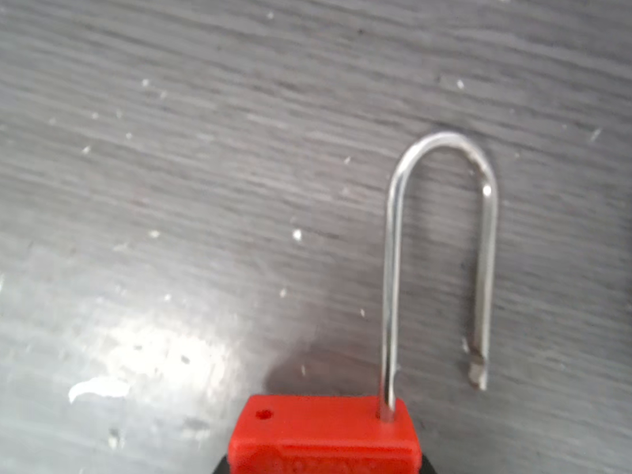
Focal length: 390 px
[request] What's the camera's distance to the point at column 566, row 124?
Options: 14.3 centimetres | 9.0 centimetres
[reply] 9.0 centimetres
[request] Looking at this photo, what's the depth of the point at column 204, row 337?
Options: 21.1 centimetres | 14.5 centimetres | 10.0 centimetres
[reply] 10.0 centimetres
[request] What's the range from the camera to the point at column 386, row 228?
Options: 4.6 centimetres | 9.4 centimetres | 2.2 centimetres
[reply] 9.4 centimetres
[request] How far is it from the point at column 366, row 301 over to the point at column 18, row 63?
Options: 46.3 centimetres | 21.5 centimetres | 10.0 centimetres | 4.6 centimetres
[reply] 10.0 centimetres
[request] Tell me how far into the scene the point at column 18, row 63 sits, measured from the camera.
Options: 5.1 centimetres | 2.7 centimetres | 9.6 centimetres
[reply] 9.6 centimetres
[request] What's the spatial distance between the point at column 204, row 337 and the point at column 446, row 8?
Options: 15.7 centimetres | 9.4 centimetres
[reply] 9.4 centimetres
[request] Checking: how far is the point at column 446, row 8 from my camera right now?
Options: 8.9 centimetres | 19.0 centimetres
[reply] 8.9 centimetres
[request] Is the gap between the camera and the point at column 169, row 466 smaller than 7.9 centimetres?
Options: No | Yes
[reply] No
